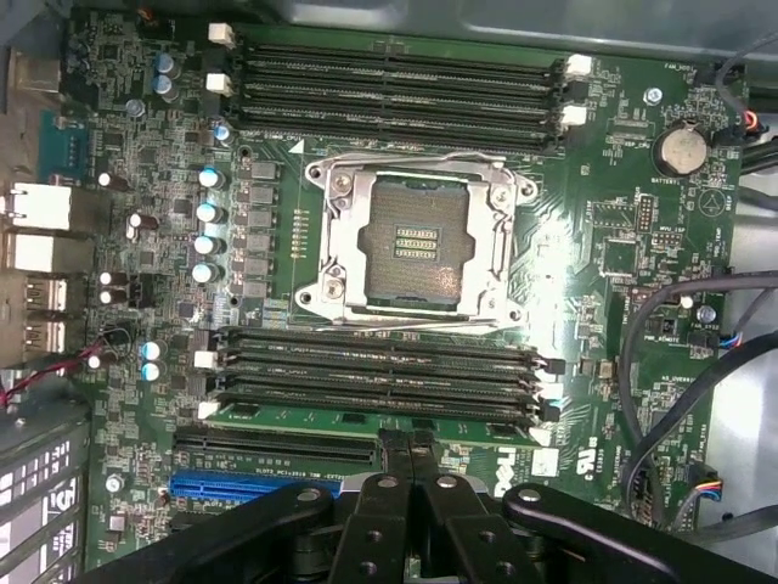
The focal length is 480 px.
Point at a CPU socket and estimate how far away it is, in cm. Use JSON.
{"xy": [417, 228], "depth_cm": 21.2}
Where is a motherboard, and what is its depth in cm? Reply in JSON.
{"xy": [373, 231], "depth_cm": 21.2}
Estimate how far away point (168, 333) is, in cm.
21.7
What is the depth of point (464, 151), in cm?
21.0
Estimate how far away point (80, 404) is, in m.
0.218
